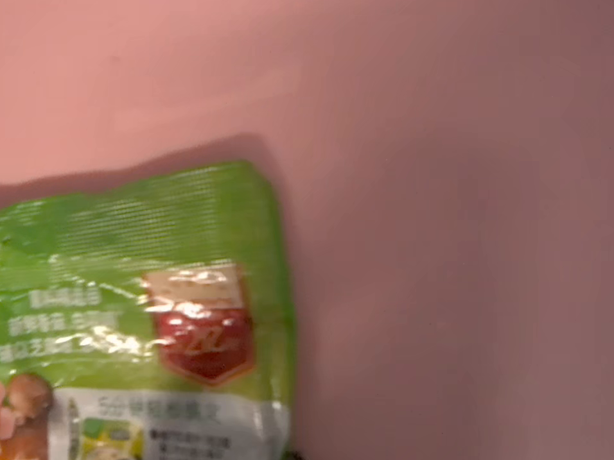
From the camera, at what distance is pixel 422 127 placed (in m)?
0.09

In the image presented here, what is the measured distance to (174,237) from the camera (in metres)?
0.09

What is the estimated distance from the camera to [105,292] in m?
0.08

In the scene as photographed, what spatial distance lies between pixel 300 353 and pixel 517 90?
6.3 centimetres

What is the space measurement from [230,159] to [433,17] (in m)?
0.05

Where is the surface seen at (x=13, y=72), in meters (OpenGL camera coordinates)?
(-0.073, 0.037, -0.094)

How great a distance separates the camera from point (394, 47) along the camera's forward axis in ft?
0.30

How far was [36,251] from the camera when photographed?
0.09 m

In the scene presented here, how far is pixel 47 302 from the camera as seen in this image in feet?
0.28

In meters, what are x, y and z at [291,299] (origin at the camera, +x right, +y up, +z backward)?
(-0.004, -0.014, -0.095)

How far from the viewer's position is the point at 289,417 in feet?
0.28

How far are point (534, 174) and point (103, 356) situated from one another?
89mm

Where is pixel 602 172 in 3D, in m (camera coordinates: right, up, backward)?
(0.049, 0.010, -0.092)

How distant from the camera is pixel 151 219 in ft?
0.29

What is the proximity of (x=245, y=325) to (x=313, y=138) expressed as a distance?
3.9 centimetres

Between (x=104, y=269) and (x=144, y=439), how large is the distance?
33 millimetres

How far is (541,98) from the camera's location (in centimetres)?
9.2

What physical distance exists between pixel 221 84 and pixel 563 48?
2.45 inches
